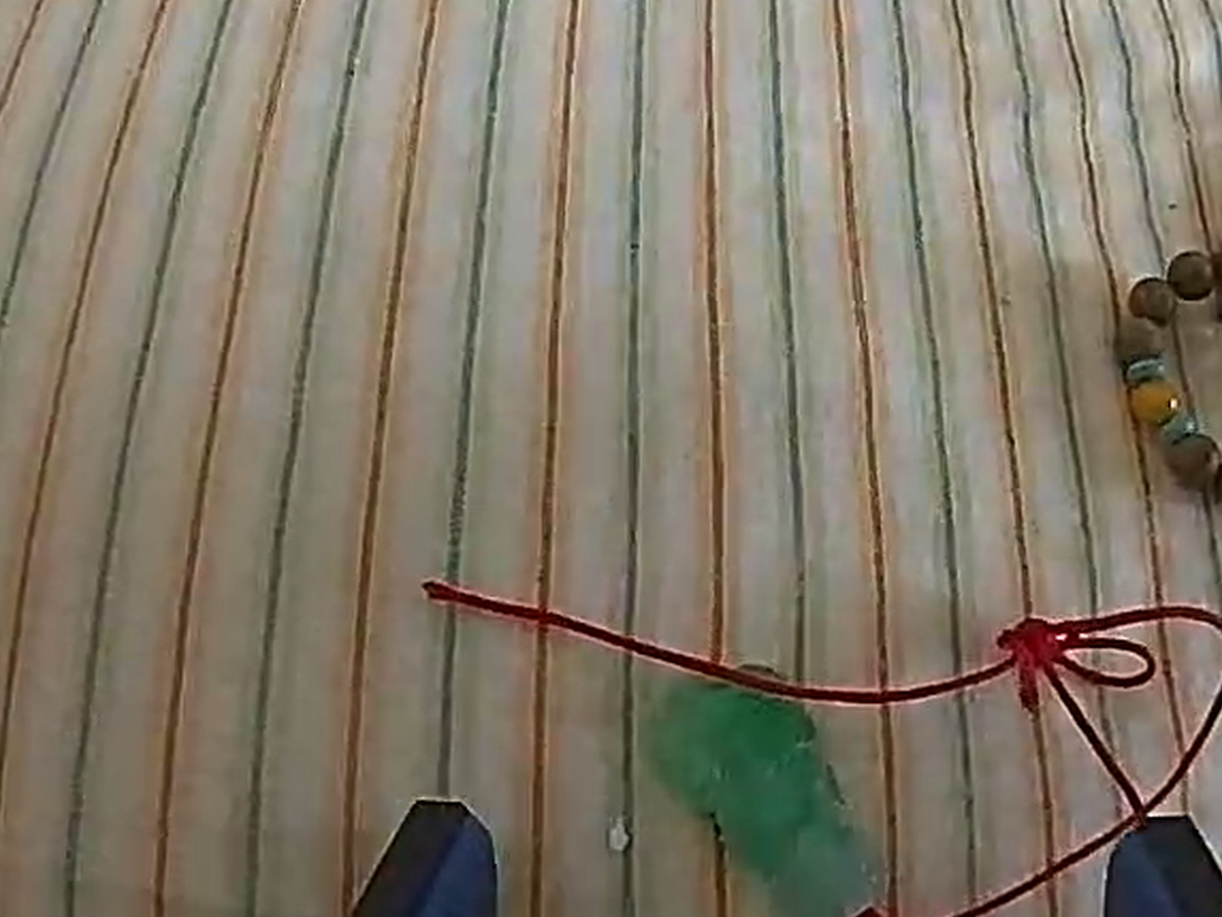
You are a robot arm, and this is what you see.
* **object length the pendant:** 3 cm
* **the pendant depth (from camera):** 14 cm
